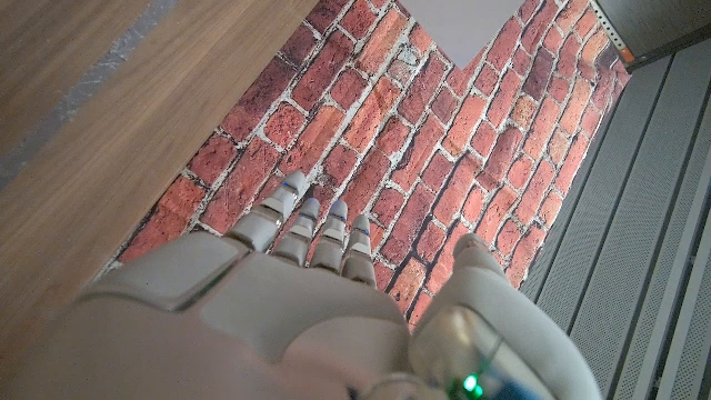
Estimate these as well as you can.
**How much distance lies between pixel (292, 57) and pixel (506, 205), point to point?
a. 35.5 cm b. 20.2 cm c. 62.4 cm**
c

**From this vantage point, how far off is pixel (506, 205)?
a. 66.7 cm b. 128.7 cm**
a

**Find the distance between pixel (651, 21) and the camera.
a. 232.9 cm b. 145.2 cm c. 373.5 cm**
b

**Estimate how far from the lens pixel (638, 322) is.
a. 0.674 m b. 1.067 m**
b

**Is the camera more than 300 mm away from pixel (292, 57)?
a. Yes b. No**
a

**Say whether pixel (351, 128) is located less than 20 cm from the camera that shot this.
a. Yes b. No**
b

